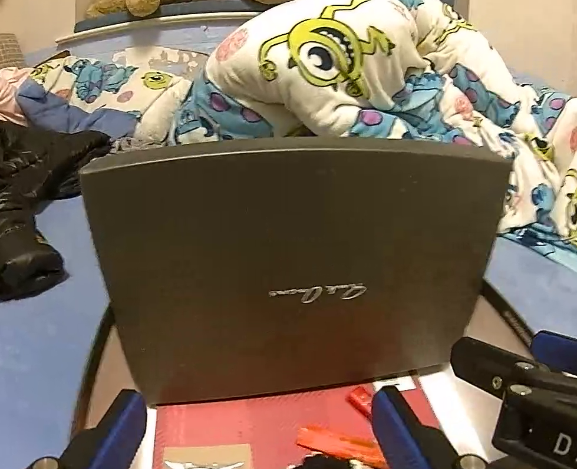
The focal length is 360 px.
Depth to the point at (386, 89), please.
About 24.1 inches from the camera.
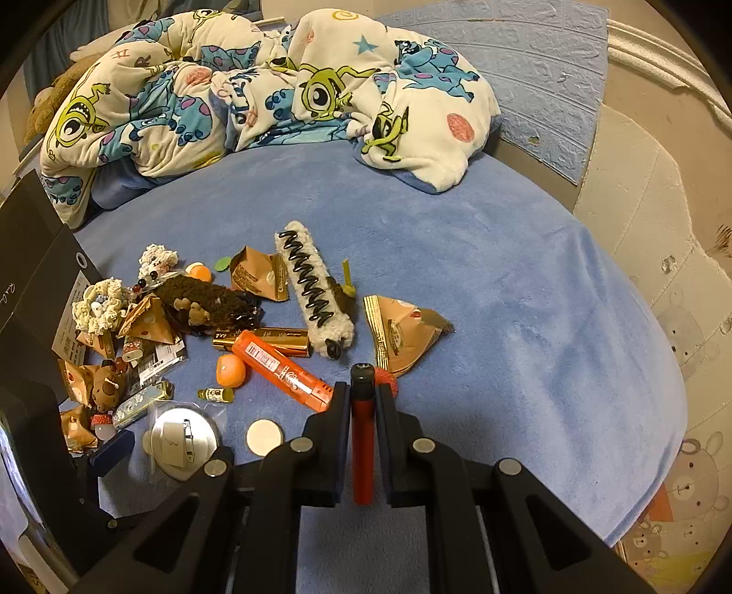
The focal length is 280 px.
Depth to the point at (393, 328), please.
About 6.6 inches from the camera.
